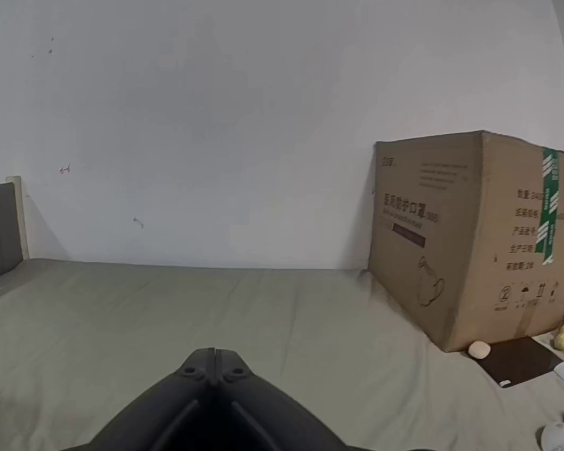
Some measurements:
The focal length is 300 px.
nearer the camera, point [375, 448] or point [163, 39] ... Point [375, 448]
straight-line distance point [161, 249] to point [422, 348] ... 97 cm
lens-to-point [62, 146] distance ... 100 cm
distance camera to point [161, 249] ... 114 cm
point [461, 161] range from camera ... 64 cm
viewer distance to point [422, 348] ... 66 cm
